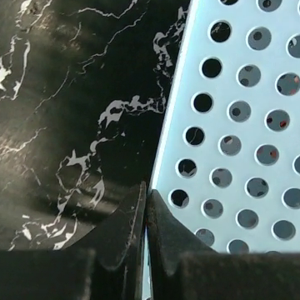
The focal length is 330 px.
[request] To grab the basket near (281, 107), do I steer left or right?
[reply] The lateral correction needed for the basket near (281, 107) is to the right.
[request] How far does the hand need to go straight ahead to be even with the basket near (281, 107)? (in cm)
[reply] Along the tool axis, the basket near (281, 107) sits beyond the tool tip by 1.7cm.
